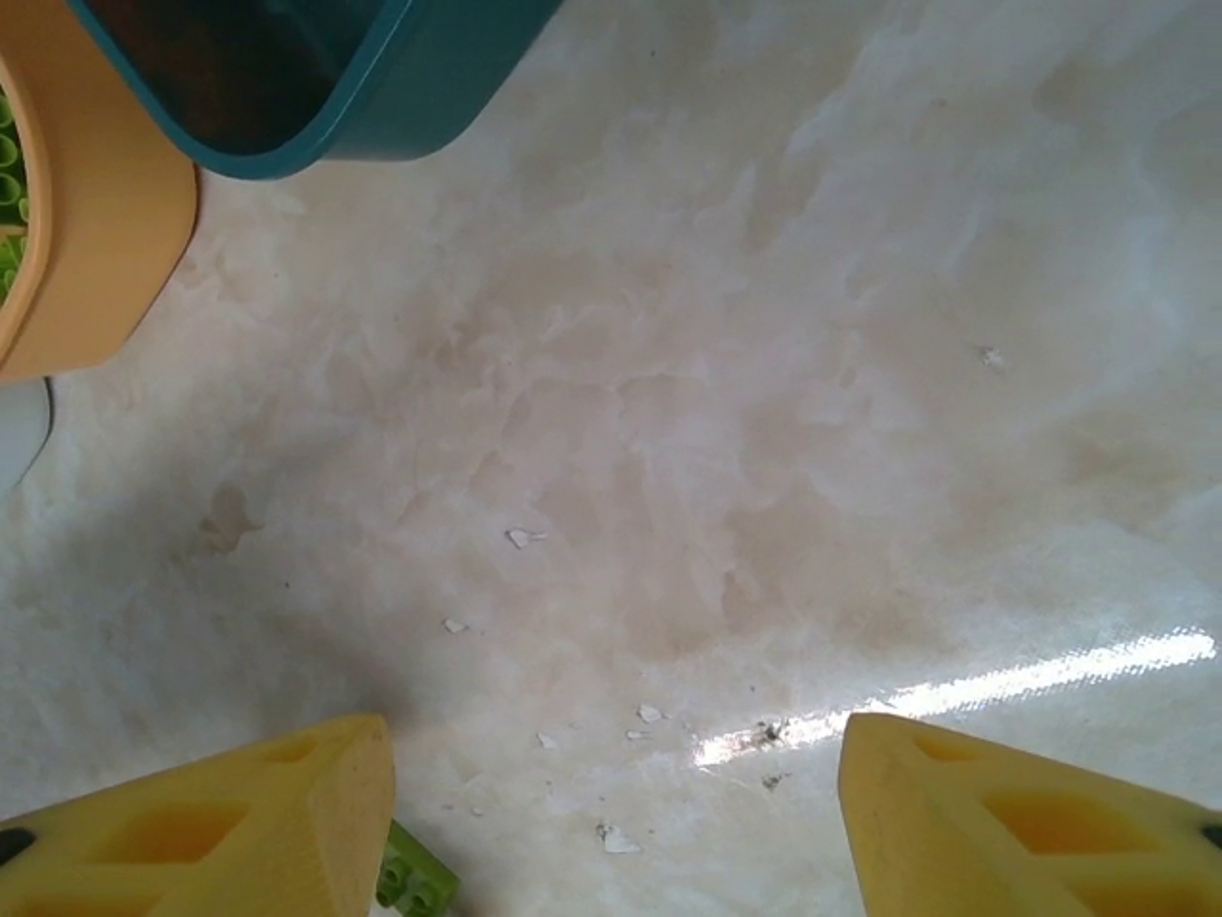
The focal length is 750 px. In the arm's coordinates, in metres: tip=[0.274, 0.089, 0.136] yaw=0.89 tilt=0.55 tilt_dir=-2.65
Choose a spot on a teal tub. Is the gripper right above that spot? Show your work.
Teal tub: at (264, 86)
Where the gripper would land: (848, 496)
Offset right in the picture ~ -0.174 m
Offset up in the picture ~ 0.114 m
Picture right, in the arm's axes = (cos(yaw), sin(yaw)) = (cos(0.89), sin(0.89)) = (0.629, 0.777)
Picture up, in the arm's axes = (-sin(yaw), cos(yaw)) = (-0.777, 0.629)
Move = offset right * picture right + offset up * picture up = -0.174 * (0.629, 0.777) + 0.114 * (-0.777, 0.629) = (-0.198, -0.063) m
Target = tip + move = (0.274, 0.089) + (-0.198, -0.063) = (0.076, 0.026) m
Distance to move = sqrt((-0.198)**2 + (-0.063)**2) = 0.208 m
Lined up (within 0.02 m)? 0.208 >= 0.02, so no
